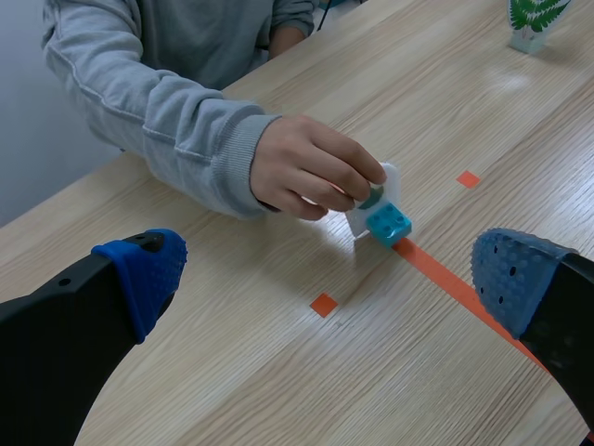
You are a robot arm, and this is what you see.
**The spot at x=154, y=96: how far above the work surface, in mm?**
140 mm.

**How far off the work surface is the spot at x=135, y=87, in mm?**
138 mm.

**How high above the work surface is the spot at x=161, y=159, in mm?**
97 mm.

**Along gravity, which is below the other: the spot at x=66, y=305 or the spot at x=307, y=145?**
The spot at x=307, y=145.

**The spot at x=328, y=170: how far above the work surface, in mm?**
116 mm.

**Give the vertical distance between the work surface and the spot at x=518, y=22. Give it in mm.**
33 mm.

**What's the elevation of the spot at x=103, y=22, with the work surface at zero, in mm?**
157 mm.

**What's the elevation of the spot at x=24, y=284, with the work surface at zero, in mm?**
0 mm.

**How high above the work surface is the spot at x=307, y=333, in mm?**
0 mm.

